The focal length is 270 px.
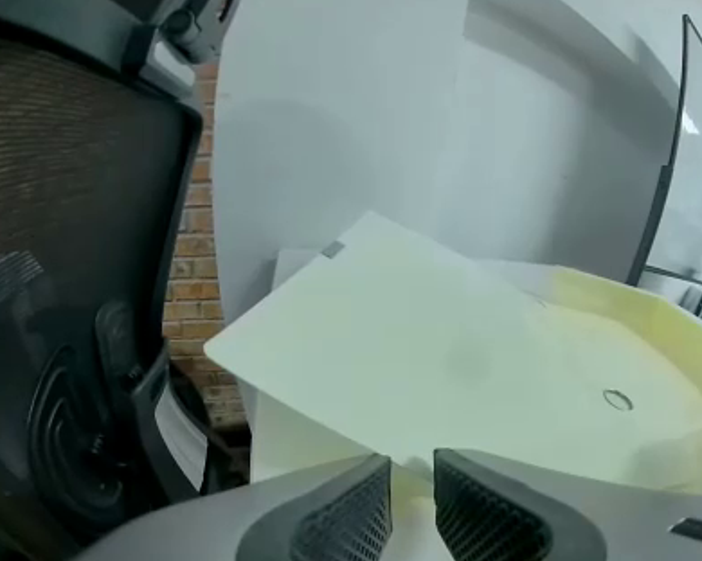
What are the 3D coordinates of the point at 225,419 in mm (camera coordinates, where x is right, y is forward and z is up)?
(-438, 826, -450)

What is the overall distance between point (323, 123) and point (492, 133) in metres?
0.490

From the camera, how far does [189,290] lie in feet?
2.205

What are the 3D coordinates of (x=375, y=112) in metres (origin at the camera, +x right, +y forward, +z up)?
(0.032, 0.443, 0.293)

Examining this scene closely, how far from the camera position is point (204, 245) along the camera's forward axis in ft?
2.115

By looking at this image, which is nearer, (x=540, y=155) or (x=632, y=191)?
(x=540, y=155)

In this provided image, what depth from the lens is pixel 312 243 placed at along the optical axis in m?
0.508

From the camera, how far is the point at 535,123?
0.640 m

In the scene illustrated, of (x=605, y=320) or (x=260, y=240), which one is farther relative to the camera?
(x=260, y=240)

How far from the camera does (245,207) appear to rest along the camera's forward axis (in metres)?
0.470

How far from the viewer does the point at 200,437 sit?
1.212ft

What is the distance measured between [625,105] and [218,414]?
1.846m

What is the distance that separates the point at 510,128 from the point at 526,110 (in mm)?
85

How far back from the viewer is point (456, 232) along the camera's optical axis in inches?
28.86

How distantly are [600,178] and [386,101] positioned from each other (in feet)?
2.936

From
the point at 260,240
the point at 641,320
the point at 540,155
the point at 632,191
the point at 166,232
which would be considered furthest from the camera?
the point at 632,191

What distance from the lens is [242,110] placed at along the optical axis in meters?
0.414

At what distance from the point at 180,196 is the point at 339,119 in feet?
0.928

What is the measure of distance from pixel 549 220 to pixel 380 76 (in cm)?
72.0

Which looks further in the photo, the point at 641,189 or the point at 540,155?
the point at 641,189

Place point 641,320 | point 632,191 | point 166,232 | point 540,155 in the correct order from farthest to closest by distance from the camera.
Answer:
point 632,191 → point 540,155 → point 166,232 → point 641,320

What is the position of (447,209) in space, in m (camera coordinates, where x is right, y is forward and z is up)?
(0.255, 0.705, 0.200)

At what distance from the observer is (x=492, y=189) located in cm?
70.2
